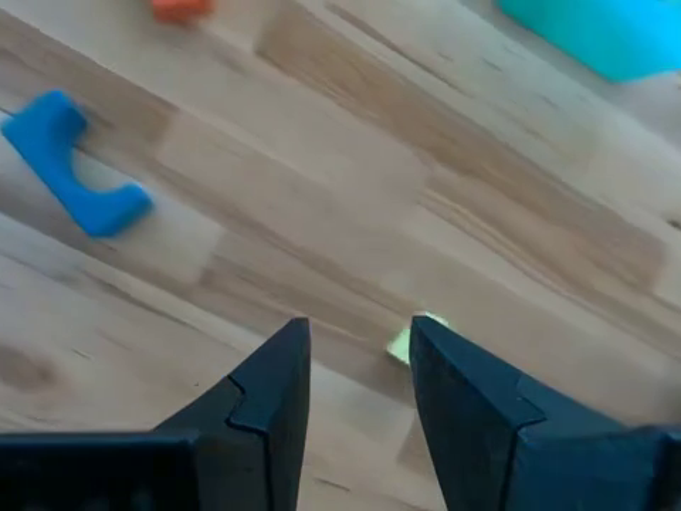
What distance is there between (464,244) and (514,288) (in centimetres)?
4.2

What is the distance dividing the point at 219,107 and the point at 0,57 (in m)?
0.107

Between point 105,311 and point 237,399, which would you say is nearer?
point 237,399

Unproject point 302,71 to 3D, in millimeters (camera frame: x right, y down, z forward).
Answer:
(-21, -101, 252)

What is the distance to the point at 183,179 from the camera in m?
0.236

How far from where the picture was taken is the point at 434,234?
0.883 feet

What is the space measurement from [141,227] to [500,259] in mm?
203

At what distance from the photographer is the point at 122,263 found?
22.9 centimetres

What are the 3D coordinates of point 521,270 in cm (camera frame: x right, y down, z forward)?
(10.9, 0.9, 28.2)

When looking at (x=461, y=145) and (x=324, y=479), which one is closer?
(x=324, y=479)

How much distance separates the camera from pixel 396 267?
26.3 cm

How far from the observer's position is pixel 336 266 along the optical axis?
0.837 ft

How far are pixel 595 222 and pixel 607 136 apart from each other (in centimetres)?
5.5

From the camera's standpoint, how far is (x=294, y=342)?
89 millimetres

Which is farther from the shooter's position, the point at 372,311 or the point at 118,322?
the point at 372,311

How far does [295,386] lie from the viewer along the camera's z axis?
77 millimetres

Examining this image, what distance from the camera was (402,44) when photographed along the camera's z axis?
26.6 cm
